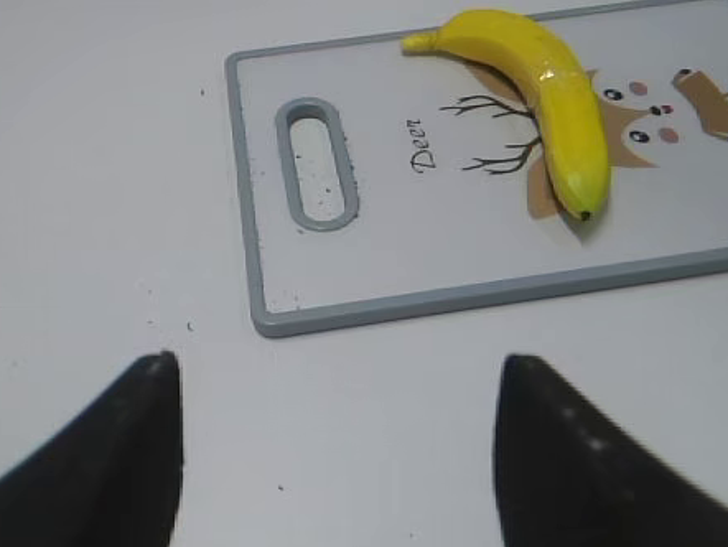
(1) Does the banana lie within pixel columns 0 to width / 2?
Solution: no
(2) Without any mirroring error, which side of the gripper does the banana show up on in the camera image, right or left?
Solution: right
